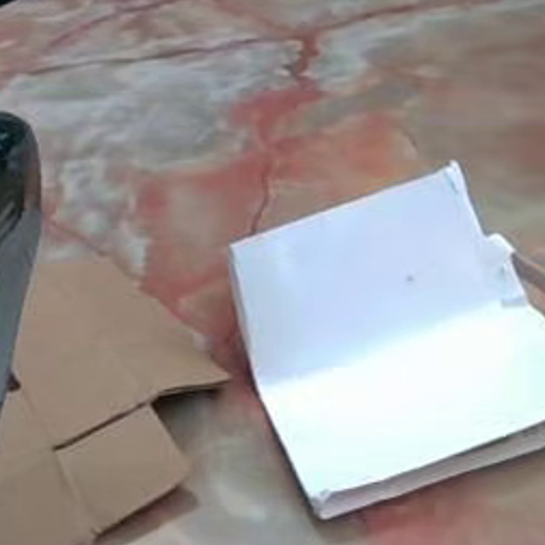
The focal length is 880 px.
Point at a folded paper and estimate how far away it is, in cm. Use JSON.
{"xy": [403, 327], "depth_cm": 27.8}
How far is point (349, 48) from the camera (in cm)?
55.8
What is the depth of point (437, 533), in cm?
22.4
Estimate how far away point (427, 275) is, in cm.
28.2
